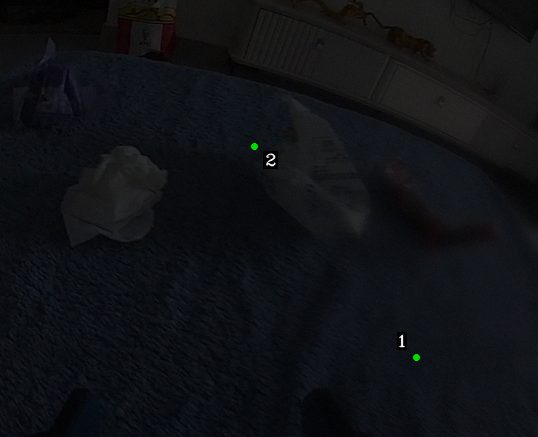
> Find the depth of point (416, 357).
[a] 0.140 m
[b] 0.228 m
b
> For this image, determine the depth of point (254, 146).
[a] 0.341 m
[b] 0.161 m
a
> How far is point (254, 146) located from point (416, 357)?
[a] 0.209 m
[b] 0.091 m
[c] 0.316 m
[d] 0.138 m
a
